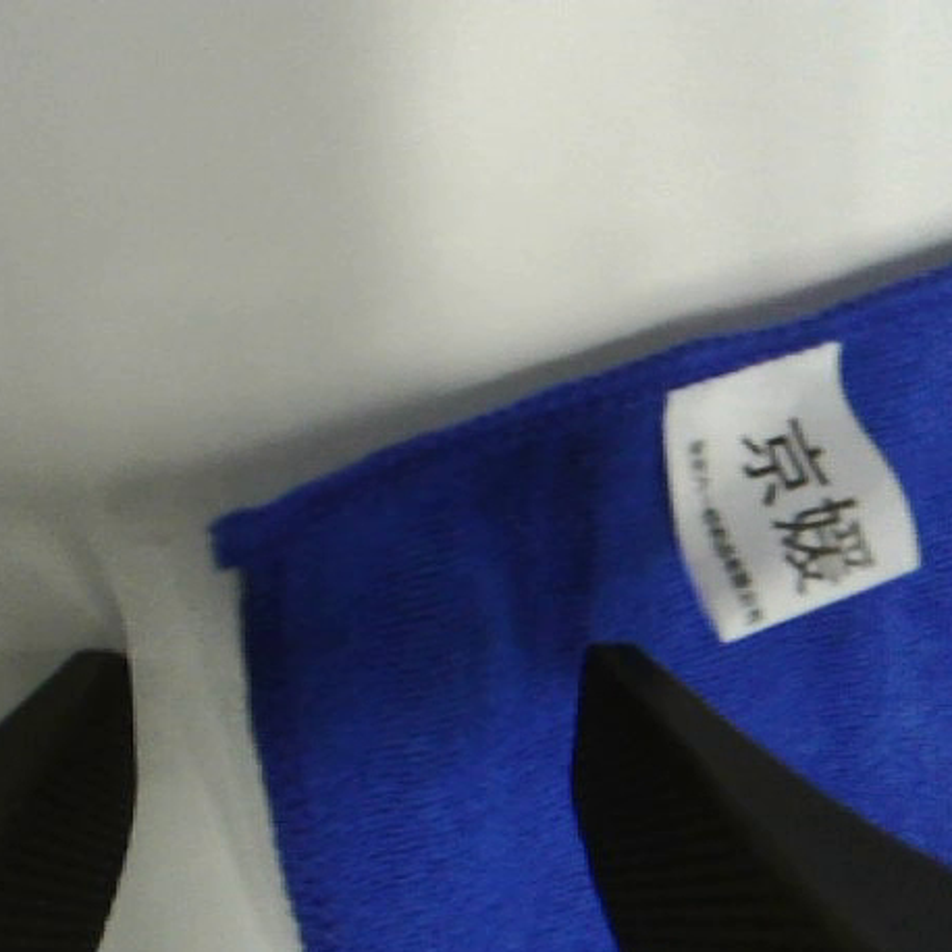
Q1. Edge to edge, how wide is the tag?
A1. 27 millimeters

Q2. Distance of the tag from the lens?
A2. 131 millimeters

